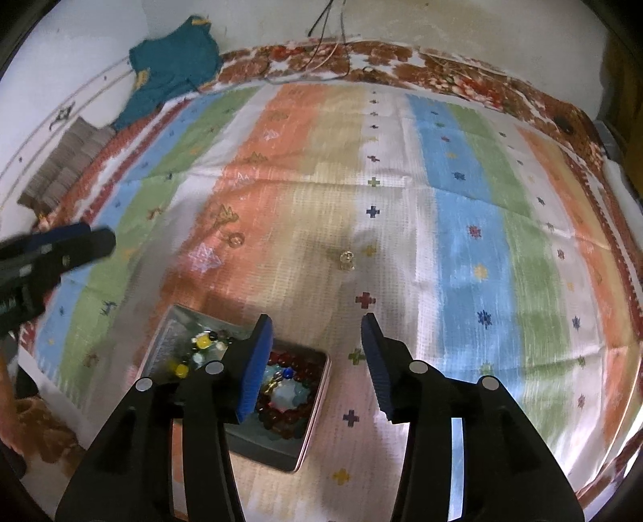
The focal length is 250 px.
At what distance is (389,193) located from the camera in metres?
0.309

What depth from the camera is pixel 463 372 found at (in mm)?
195

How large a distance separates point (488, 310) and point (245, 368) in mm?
262

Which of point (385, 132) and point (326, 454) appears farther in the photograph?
point (385, 132)

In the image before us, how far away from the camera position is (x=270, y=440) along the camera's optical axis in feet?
0.567

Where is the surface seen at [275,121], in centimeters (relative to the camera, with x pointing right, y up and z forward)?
(-9.0, 27.8, 42.7)

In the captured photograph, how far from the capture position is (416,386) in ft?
0.225

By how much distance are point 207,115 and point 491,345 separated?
0.701 meters

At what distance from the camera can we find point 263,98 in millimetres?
492

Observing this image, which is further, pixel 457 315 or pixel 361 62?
pixel 361 62

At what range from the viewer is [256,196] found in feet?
1.064

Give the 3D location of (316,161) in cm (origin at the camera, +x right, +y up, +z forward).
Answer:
(-0.7, 15.4, 35.5)

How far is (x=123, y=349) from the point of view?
207mm

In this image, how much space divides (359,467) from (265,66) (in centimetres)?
98.1

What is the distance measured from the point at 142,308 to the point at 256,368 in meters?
0.245

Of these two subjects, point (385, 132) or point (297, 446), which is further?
point (385, 132)

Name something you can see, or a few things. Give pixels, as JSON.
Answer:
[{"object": "open metal tin", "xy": [318, 406]}]

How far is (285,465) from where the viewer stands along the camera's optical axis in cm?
11.4
